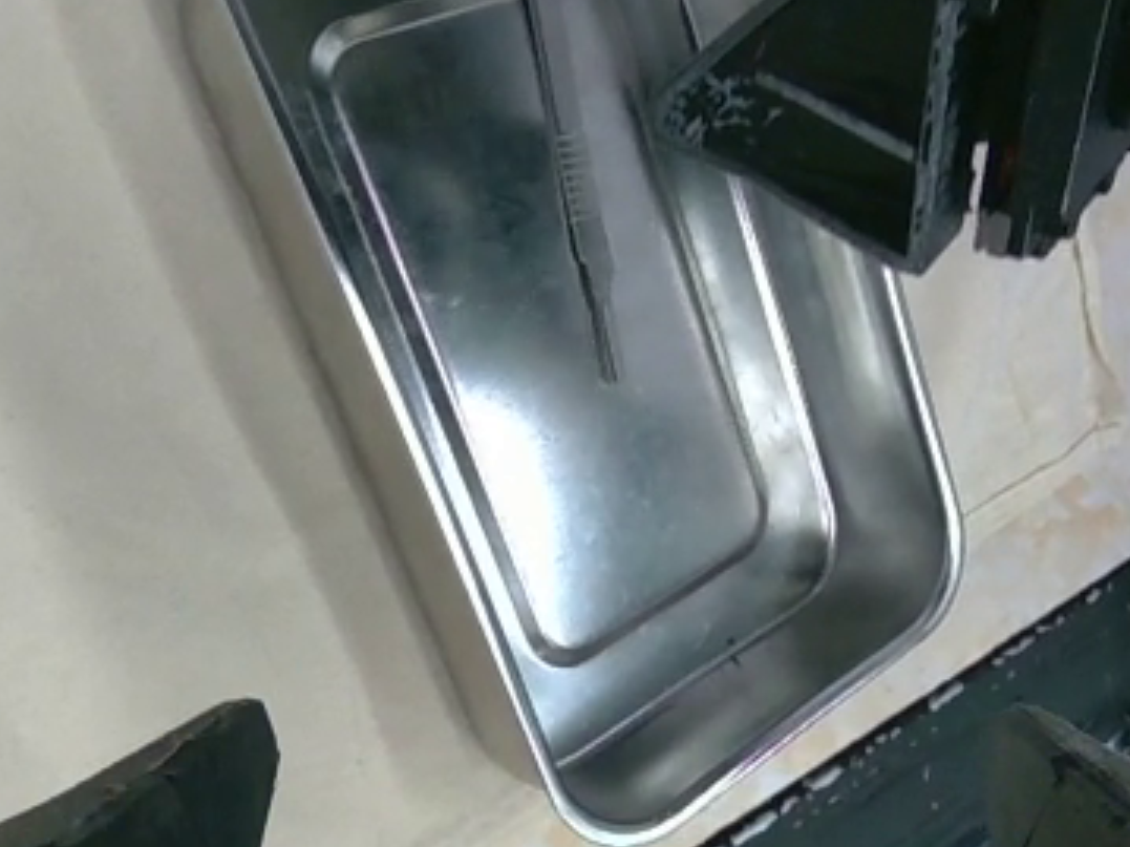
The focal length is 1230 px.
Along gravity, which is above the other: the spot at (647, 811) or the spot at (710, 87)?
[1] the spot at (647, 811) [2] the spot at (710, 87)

[2]

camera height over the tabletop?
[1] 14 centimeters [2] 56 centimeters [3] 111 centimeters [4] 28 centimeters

[4]

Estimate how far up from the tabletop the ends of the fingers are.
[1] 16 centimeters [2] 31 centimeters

[1]

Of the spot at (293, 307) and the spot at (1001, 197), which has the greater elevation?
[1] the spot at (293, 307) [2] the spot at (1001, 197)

[2]

